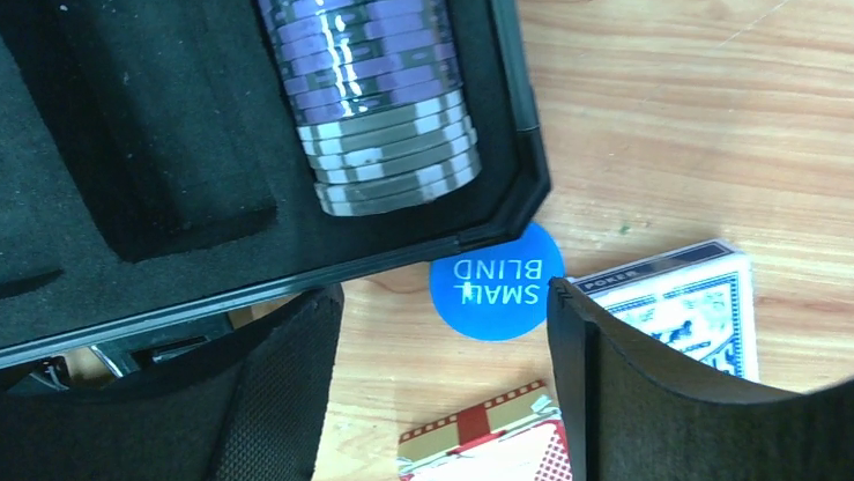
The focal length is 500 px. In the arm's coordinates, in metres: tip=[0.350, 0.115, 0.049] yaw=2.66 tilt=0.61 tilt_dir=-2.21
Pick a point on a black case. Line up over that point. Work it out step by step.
Black case: pixel (155, 224)
Going straight down, the gripper lands at: (440, 258)
Error right in the picture: about -0.080 m
Error up in the picture: about 0.022 m
Picture right, in the arm's axes = (cos(yaw), sin(yaw)) = (cos(2.66), sin(2.66)) = (-0.886, 0.463)
Picture up, in the arm's axes = (-sin(yaw), cos(yaw)) = (-0.463, -0.886)
Move = error right * picture right + error up * picture up = -0.080 * (-0.886, 0.463) + 0.022 * (-0.463, -0.886) = (0.061, -0.057) m
New position = tip + move = (0.350, 0.115) + (0.061, -0.057) = (0.411, 0.058) m
Distance to move = sqrt(0.061^2 + (-0.057)^2) = 0.083 m
Lined up before moving (within 0.02 m)? 0.083 >= 0.02, so no
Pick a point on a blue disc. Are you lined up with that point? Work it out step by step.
Blue disc: pixel (489, 282)
Going straight down, the gripper lands at: (440, 258)
Error right in the picture: about 0.018 m
Error up in the picture: about -0.010 m
Picture right, in the arm's axes = (cos(yaw), sin(yaw)) = (cos(2.66), sin(2.66)) = (-0.886, 0.463)
Picture up, in the arm's axes = (-sin(yaw), cos(yaw)) = (-0.463, -0.886)
Move = error right * picture right + error up * picture up = 0.018 * (-0.886, 0.463) + (-0.010) * (-0.463, -0.886) = (-0.011, 0.017) m
New position = tip + move = (0.350, 0.115) + (-0.011, 0.017) = (0.339, 0.132) m
Distance to move = sqrt((-0.011)^2 + 0.017^2) = 0.02025 m
Lined up (within 0.02 m)? 0.02025 >= 0.02, so no
